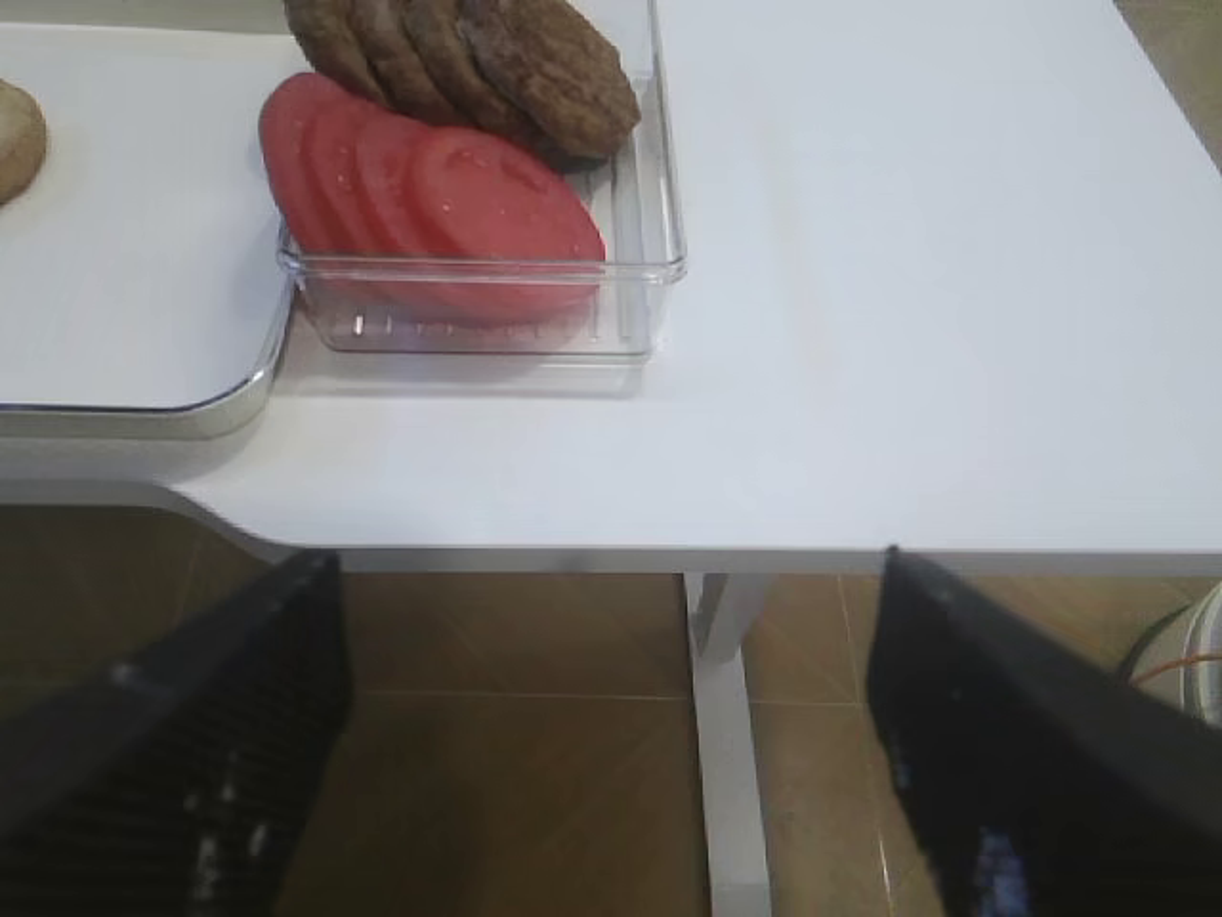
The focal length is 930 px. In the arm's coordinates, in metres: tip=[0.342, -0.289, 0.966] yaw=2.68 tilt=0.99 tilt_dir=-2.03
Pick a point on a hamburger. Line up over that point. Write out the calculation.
Hamburger: at (14, 136)
Going straight down, the gripper lands at: (607, 856)
Error right in the image: about -0.230 m
Error up in the image: about 0.251 m
Image right, in the arm's axes = (cos(yaw), sin(yaw)) = (cos(2.68), sin(2.68)) = (-0.895, 0.445)
Image up, in the arm's axes = (-sin(yaw), cos(yaw)) = (-0.445, -0.895)
Move = error right * image right + error up * image up = -0.230 * (-0.895, 0.445) + 0.251 * (-0.445, -0.895) = (0.094, -0.327) m
Goal = tip + move = (0.342, -0.289) + (0.094, -0.327) = (0.436, -0.616) m
Length of the move = sqrt(0.094^2 + (-0.327)^2) = 0.340 m
Lined up before the move (within 0.02 m)? 0.340 >= 0.02, so no
